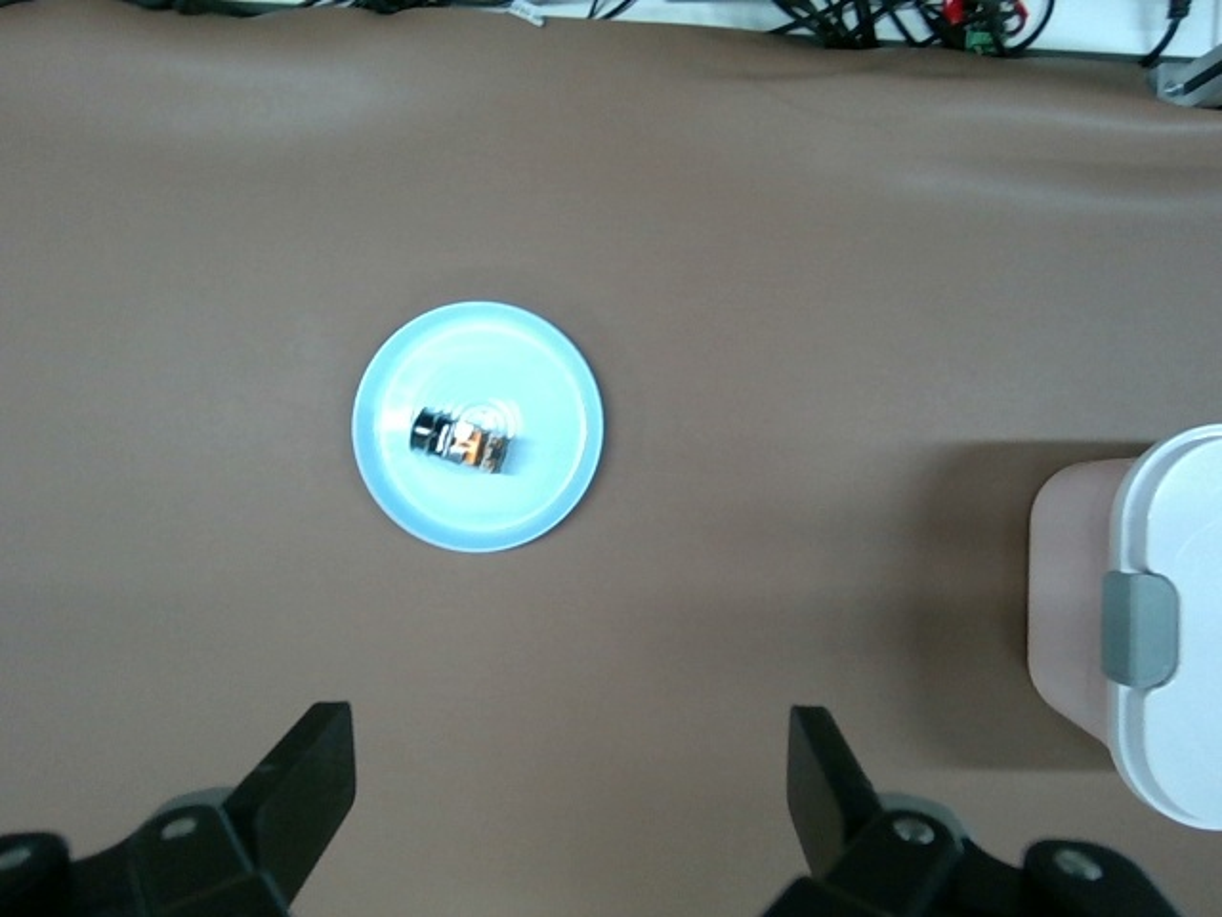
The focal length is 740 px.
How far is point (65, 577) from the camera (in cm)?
56.2
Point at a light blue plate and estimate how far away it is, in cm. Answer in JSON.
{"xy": [489, 363], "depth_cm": 56.4}
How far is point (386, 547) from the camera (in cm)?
56.7
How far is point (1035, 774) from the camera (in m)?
0.577
